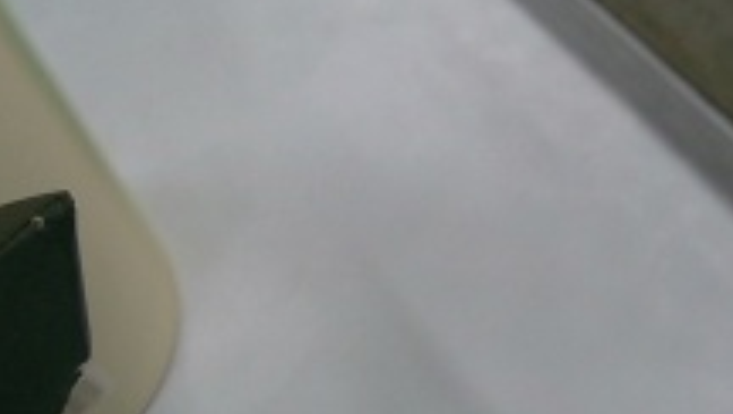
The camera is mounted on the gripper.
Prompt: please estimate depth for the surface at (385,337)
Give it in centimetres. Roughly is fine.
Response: about 19 centimetres

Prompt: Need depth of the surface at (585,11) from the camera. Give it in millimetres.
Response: about 237 millimetres

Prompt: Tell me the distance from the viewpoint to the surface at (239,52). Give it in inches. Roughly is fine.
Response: about 9 inches

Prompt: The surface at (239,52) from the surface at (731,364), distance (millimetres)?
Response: about 168 millimetres

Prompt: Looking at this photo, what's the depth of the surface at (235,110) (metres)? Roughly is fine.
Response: about 0.23 metres

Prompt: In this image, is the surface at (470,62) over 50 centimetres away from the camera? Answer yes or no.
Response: no

